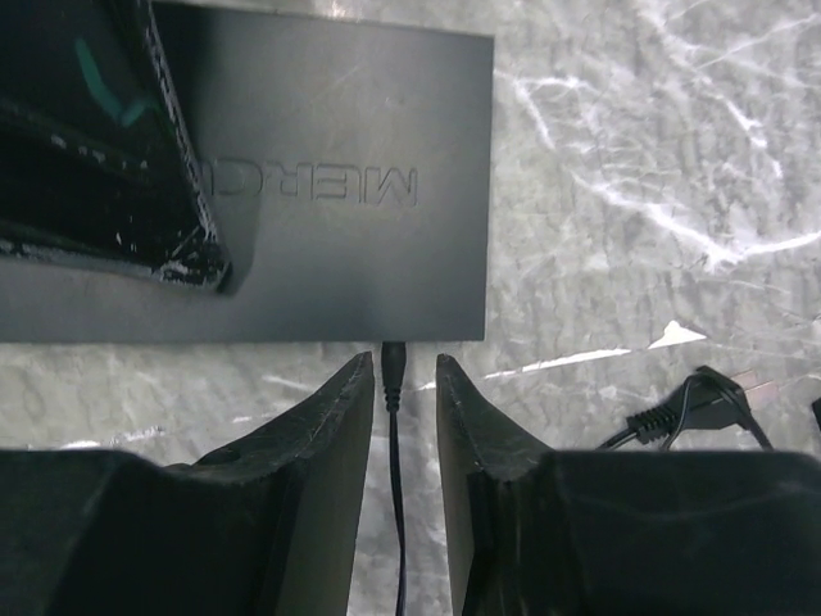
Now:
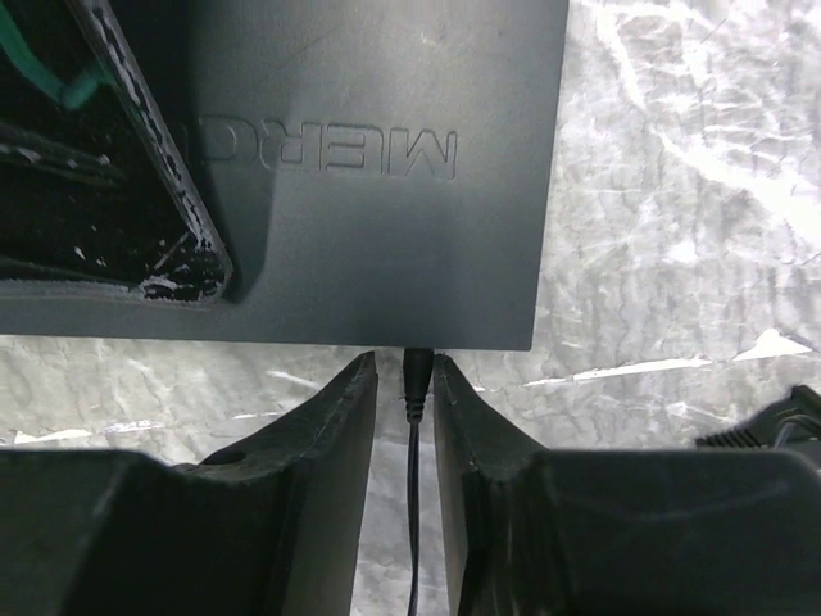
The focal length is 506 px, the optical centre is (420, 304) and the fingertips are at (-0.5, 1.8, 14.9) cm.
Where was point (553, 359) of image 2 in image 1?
[504, 354]
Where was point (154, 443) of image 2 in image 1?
[158, 449]
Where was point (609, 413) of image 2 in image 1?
[555, 399]
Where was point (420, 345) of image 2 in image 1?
[394, 338]
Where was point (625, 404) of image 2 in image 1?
[566, 390]
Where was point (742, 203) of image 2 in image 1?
[638, 222]
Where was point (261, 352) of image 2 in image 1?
[256, 359]
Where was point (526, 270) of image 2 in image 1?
[477, 275]
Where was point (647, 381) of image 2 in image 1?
[581, 370]
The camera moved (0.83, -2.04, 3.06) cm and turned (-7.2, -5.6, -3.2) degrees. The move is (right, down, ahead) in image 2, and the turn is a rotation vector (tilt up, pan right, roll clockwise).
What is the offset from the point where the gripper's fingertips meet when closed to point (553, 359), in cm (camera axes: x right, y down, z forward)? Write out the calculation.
Same point in image 1: (504, 354)
Lens distortion: small
Corrected for the turn = (504, 354) rotated by (7.2, 5.6, 3.2) degrees = (554, 297)
Disparity in y = 297 - 359 = -62 px
Pixels from centre = 297 - 304 = -7 px
Depth = (focal length · move down - pixels from centre · move ahead) / disparity = (506 · (-2.04) - (-7) · 3.06) / (-62) = (-1032.24 - (-21.42)) / (-62) = -1010.82 / (-62) = 16.3 cm
Right of the camera = (x - centre x) · depth / focal length = (553 - 420) · 16.3 / 506 = 4.3 cm
Down from the camera = (y - centre y) · depth / focal length = (359 - 304) · 16.3 / 506 = 1.8 cm
From the fingertips = (right, down, depth) - fingertips = (4.3, 1.8, 16.3) - (-0.5, 1.8, 14.9) = (4.8, 0.0, 1.4) cm
Would closing now pinch that exact spot? maybe
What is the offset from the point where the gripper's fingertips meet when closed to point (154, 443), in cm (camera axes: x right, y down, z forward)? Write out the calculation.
Same point in image 1: (158, 449)
Lens distortion: small
Corrected for the turn = (158, 449) rotated by (7.2, 5.6, 3.2) degrees = (218, 365)
Disparity in y = 365 - 443 = -78 px
Pixels from centre = 365 - 304 = 61 px
Depth = (focal length · move down - pixels from centre · move ahead) / disparity = (506 · (-2.04) - 61 · 3.06) / (-78) = (-1032.24 - 186.66) / (-78) = -1218.9 / (-78) = 15.6 cm
Right of the camera = (x - centre x) · depth / focal length = (154 - 420) · 15.6 / 506 = -8.2 cm
Down from the camera = (y - centre y) · depth / focal length = (443 - 304) · 15.6 / 506 = 4.3 cm
From the fingertips = (right, down, depth) - fingertips = (-8.2, 4.3, 15.6) - (-0.5, 1.8, 14.9) = (-7.7, 2.5, 0.7) cm
Would closing now pinch that exact spot? no
